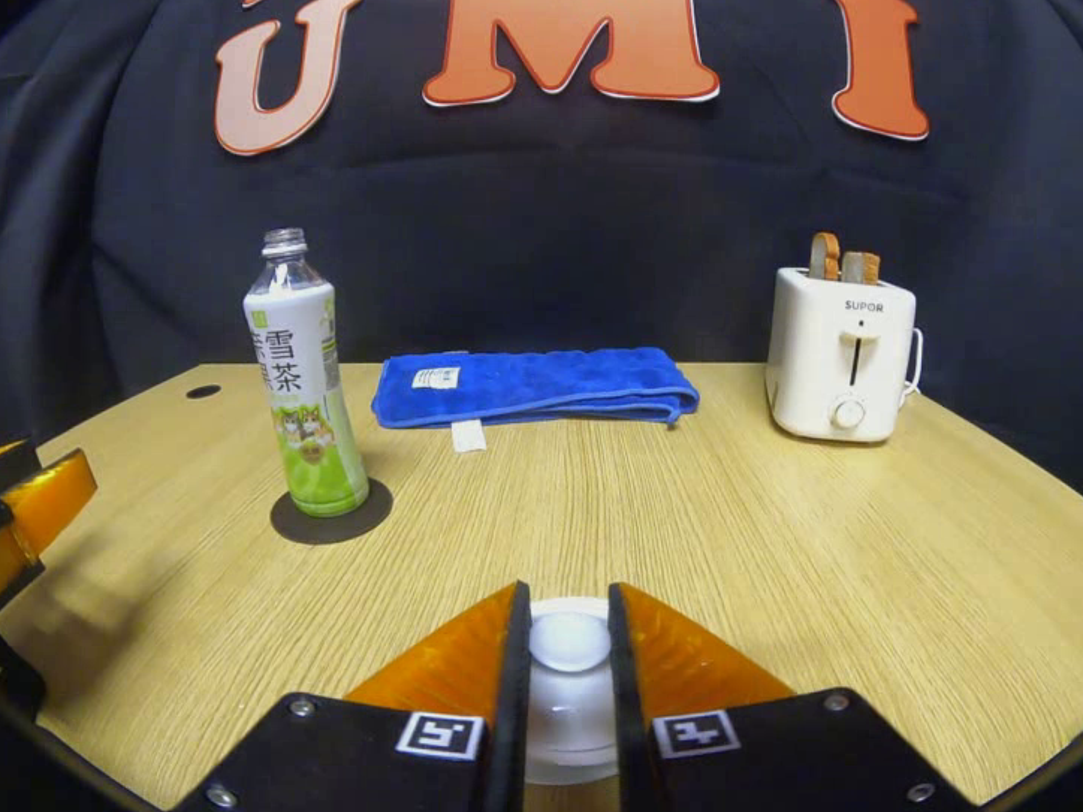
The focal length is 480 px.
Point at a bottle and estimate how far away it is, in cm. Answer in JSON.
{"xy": [289, 298], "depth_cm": 25.8}
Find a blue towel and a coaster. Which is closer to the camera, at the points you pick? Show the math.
Blue towel: at (621, 383), depth ~ 51.6 cm
Coaster: at (308, 530), depth ~ 29.4 cm
Comparison: 29.4 < 51.6
Closer: coaster
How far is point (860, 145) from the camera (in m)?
0.477
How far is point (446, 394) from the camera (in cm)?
51.4
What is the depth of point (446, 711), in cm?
7.4
